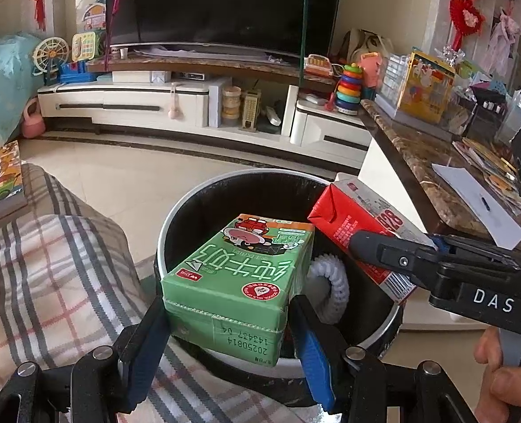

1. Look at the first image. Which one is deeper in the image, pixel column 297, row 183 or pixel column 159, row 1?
Pixel column 159, row 1, by depth.
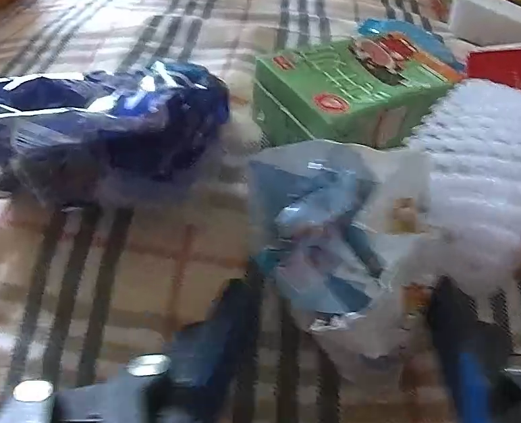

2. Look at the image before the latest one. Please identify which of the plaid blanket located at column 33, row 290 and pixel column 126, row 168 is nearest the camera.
The plaid blanket located at column 33, row 290, I think.
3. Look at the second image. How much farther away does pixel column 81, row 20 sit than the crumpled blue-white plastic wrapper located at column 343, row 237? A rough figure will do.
That's about 15 cm.
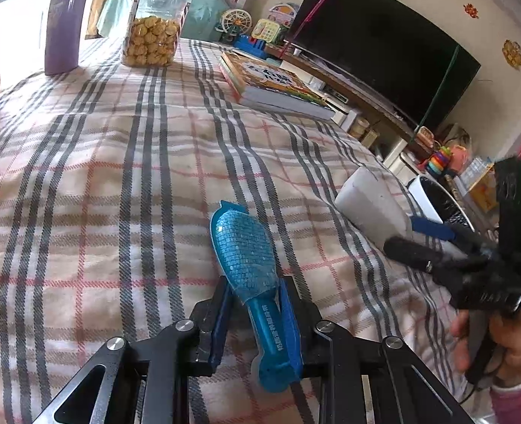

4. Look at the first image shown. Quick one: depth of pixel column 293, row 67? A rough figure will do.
Around 118 cm.
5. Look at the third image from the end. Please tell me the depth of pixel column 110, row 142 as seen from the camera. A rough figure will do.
Roughly 131 cm from the viewpoint.
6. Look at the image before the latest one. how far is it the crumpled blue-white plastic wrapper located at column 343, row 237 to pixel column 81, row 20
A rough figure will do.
It comes to 24 cm.
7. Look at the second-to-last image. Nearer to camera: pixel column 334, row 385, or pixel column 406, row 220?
It looks like pixel column 406, row 220 is nearer.
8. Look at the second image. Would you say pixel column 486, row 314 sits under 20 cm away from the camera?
Yep.
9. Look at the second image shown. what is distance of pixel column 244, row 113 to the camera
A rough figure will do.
The camera is 18 cm from pixel column 244, row 113.
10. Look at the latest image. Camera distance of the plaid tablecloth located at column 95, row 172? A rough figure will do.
12 cm, roughly.
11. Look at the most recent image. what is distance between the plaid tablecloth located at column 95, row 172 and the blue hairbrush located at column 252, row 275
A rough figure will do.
Somewhere around 12 cm.
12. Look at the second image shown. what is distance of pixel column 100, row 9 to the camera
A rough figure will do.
Approximately 25 cm.
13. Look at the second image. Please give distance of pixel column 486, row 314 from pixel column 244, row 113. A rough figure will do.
About 13 cm apart.
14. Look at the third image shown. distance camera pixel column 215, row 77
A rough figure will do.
Roughly 32 cm.
